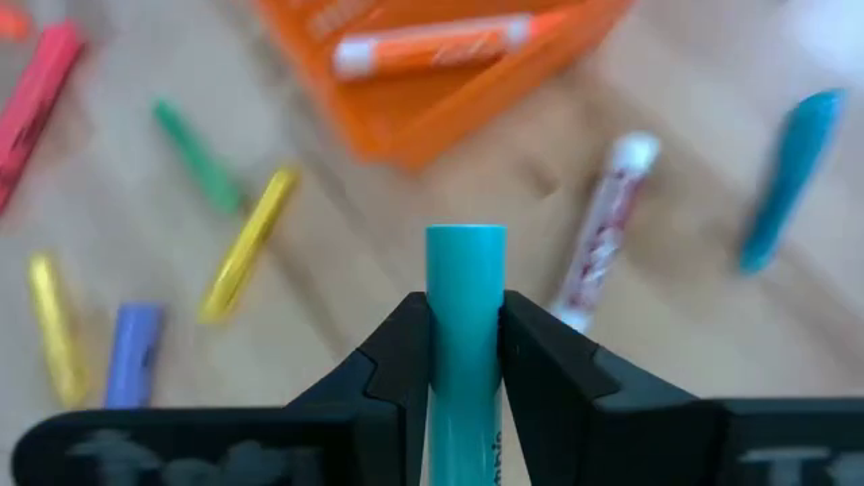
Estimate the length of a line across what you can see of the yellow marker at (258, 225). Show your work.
True size: about 8.5 cm
Endpoints: (209, 322), (287, 170)
Size in pixels = sqrt((287 - 209)^2 + (322 - 170)^2) = 171 px
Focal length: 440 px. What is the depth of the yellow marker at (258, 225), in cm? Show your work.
Depth = focal length * true size / size in pixels = 440 * 8.5 / 171 = 21.9 cm
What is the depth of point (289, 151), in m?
0.235
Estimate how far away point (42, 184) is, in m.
0.251
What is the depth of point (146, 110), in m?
0.251
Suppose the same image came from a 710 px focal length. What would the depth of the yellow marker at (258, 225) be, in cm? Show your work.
Depth = focal length * true size / size in pixels = 710 * 8.5 / 171 = 35.3 cm
